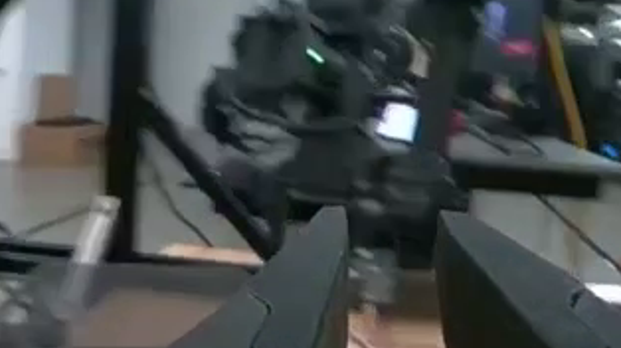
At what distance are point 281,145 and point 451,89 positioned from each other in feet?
0.92

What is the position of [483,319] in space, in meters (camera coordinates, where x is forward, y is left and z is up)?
(0.085, -0.023, -0.019)

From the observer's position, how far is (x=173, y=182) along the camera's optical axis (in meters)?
0.85

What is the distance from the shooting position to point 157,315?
63.5 centimetres

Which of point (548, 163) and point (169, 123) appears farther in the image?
point (548, 163)

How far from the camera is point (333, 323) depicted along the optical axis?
0.08 metres

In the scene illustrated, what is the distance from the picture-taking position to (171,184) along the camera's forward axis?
0.86 meters

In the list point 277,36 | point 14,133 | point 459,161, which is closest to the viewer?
point 277,36

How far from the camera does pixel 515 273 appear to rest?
8.0cm

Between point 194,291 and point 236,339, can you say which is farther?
point 194,291

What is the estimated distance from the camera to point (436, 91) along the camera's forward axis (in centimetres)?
75.0

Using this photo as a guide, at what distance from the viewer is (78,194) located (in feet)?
14.98

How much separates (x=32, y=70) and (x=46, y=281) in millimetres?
5116

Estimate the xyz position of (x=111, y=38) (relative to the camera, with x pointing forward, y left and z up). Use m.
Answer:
(0.740, 0.229, 0.157)

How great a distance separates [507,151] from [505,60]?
0.554ft

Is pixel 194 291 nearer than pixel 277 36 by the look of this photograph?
No

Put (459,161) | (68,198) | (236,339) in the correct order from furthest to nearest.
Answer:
(68,198)
(459,161)
(236,339)

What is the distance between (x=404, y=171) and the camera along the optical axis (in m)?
0.72

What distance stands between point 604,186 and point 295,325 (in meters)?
1.13

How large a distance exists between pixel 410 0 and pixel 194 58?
4.68m

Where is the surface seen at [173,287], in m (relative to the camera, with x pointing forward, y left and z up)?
(0.644, 0.133, -0.110)

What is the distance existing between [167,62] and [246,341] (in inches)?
207.49

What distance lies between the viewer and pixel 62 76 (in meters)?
5.41
